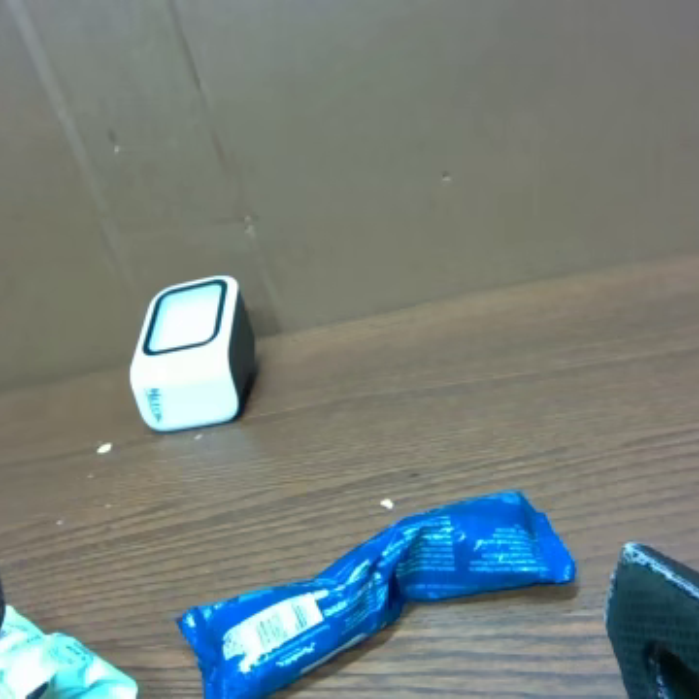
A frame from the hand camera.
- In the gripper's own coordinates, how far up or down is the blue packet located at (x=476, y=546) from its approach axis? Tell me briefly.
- Move the gripper 139 millimeters down.
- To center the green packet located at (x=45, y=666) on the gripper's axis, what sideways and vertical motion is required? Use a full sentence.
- The gripper should go 114 millimeters to the left and 174 millimeters down.
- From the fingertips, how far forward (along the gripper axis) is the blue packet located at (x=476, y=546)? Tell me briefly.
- Roughly 161 millimeters.
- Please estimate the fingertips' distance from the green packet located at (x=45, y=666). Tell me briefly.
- I estimate 241 millimeters.
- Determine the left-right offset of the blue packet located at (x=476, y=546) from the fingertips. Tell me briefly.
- Close to 82 millimeters to the right.
